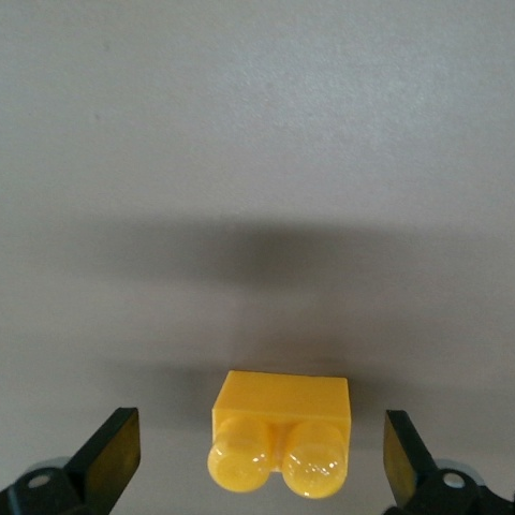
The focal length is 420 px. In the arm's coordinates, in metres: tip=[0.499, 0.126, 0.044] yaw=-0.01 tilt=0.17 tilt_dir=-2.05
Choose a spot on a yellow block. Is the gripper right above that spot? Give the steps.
Yellow block: at (278, 423)
Where the gripper would land: (278, 354)
Gap right in the image ≈ 0.003 m
Gap up in the image ≈ -0.017 m
Image right, in the arm's axes = (cos(yaw), sin(yaw)) = (cos(-0.01), sin(-0.01)) = (1.000, -0.010)
Image up, in the arm's axes = (-sin(yaw), cos(yaw)) = (0.010, 1.000)
Move = gap right × image right + gap up × image up = 0.003 × (1.000, -0.010) + (-0.017) × (0.010, 1.000) = (0.003, -0.017) m
New position = tip + move = (0.499, 0.126) + (0.003, -0.017) = (0.502, 0.109) m
Distance to move = √(0.003² + (-0.017)²) = 0.017 m
Lined up (within 0.02 m)? 0.017 < 0.02, so yes
